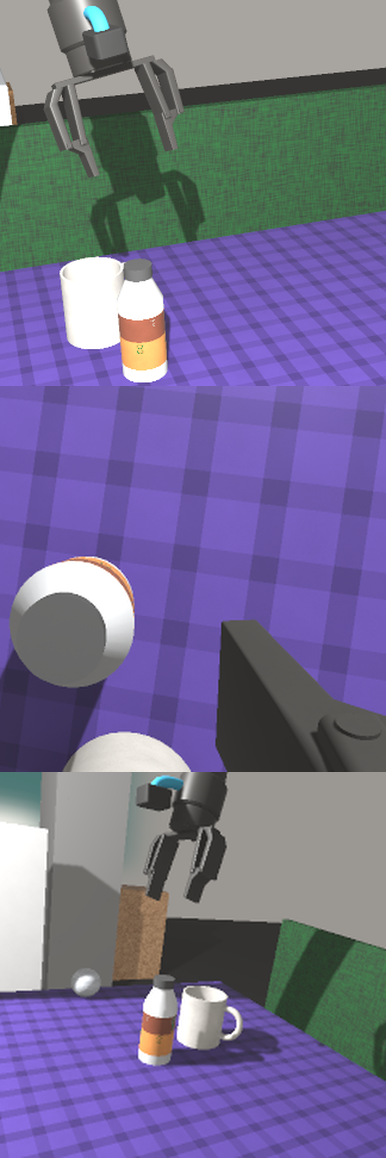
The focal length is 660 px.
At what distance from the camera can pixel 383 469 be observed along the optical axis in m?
0.357

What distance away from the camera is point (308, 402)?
1.156 ft

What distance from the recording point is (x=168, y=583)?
352 millimetres

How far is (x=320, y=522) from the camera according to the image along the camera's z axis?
1.169ft

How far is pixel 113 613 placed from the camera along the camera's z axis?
0.248m

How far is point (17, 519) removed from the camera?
34.3 centimetres

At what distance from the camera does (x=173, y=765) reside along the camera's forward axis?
329 millimetres
